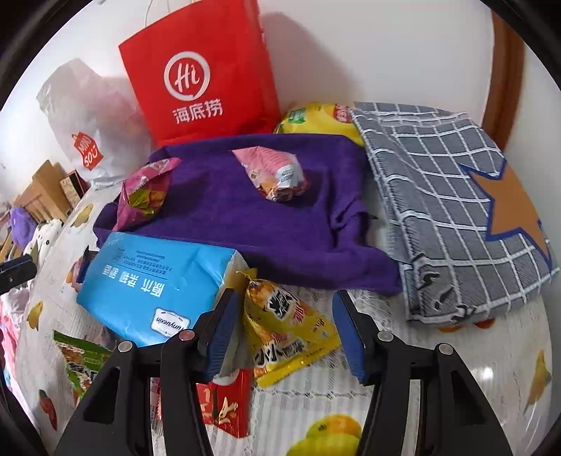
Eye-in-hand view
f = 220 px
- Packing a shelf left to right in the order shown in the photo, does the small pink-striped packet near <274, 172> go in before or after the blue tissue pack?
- After.
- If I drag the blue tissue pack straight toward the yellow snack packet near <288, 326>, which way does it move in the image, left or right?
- Right.
